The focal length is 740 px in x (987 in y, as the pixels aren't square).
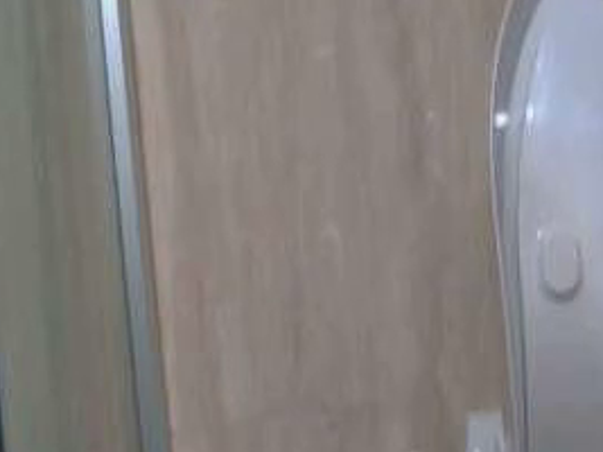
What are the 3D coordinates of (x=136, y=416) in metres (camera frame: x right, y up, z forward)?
(-0.209, -0.179, 0.908)

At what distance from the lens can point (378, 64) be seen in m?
0.997

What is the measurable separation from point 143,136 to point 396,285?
1.224 feet

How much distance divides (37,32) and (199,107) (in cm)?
26.2

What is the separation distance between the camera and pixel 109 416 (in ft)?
2.849

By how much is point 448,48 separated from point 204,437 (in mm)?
506

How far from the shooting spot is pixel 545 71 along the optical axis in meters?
0.642

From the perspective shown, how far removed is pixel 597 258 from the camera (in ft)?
1.940

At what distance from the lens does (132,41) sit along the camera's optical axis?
1019 mm

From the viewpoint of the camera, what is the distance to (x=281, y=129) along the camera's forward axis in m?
0.999

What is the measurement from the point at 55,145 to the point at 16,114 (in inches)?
3.98

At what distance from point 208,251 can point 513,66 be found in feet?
1.532

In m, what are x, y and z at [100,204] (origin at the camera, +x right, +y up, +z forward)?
(-0.252, 0.019, 0.925)

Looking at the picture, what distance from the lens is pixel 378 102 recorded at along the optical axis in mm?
993

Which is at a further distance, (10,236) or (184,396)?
(184,396)

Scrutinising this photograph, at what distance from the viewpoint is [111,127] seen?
96.3 centimetres

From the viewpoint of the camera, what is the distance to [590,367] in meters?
0.579

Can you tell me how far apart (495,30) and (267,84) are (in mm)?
308

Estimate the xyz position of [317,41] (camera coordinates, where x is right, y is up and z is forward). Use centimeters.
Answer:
(1.9, 18.3, 100.5)
